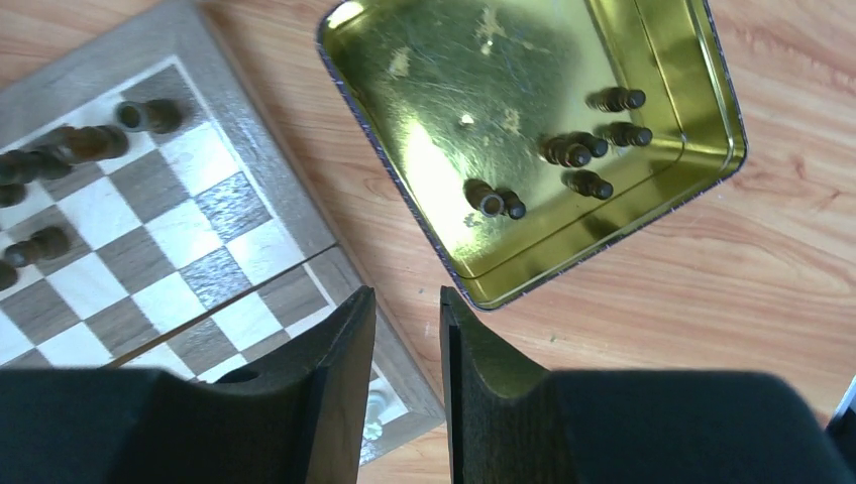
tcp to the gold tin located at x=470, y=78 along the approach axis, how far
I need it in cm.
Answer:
about 15.0cm
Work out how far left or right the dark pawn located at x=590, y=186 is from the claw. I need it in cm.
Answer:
10.4cm to the right
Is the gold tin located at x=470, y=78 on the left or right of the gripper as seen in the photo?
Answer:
right
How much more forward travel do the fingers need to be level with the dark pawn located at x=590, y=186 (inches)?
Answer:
about 4.3in
